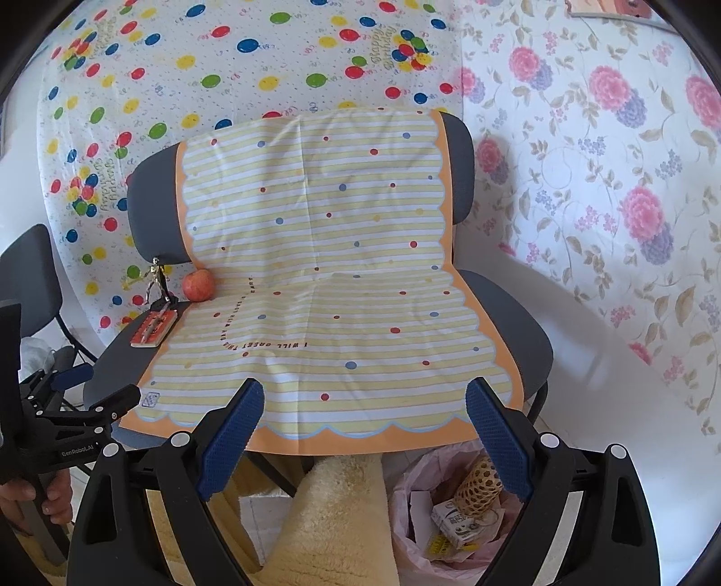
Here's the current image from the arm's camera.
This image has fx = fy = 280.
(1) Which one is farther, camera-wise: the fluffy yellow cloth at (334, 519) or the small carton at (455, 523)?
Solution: My answer is the small carton.
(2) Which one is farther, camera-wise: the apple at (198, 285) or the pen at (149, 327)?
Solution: My answer is the apple.
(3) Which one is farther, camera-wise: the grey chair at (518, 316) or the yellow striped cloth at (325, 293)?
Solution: My answer is the yellow striped cloth.
